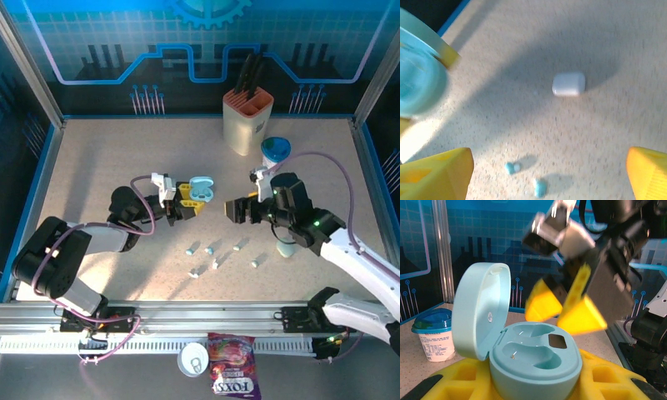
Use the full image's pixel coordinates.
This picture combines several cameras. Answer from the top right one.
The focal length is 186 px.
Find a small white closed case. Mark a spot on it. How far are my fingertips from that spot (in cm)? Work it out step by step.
Where the fingertips would meet: at (549, 157), depth ≈ 9.3 cm
Small white closed case: at (569, 83), depth ≈ 32.4 cm
Forward = object depth - fingertip depth = 32.4 - 9.3 = 23.1 cm
Right of the fingertips ≈ 3.8 cm
Down from the fingertips ≈ -4.2 cm
Distance = √(forward² + right² + down²) = √(23.1² + 3.8² + (-4.2)²) = 23.8 cm
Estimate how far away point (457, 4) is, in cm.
69.6
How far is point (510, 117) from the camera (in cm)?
36.6
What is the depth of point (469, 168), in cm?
9.2
